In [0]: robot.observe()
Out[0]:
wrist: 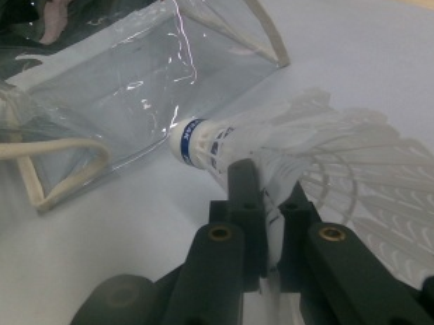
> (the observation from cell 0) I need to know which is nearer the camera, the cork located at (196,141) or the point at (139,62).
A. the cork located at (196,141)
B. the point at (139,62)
A. the cork located at (196,141)
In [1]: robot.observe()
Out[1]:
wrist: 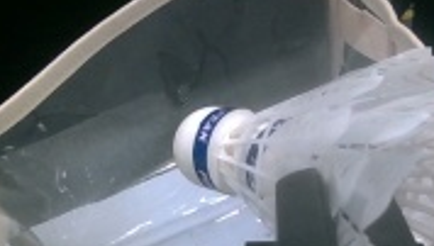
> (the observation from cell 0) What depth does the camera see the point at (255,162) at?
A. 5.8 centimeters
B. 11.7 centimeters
B. 11.7 centimeters
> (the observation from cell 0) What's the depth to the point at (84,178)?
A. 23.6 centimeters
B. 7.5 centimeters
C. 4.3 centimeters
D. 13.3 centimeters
A. 23.6 centimeters
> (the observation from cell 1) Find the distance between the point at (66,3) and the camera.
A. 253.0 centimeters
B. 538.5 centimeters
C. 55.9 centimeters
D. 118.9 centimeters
D. 118.9 centimeters
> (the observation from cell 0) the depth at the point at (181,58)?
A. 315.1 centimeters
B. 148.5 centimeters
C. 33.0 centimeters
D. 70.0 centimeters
C. 33.0 centimeters
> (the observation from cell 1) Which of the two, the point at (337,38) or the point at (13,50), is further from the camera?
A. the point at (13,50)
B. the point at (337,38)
A. the point at (13,50)
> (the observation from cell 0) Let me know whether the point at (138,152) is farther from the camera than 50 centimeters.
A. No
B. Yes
A. No
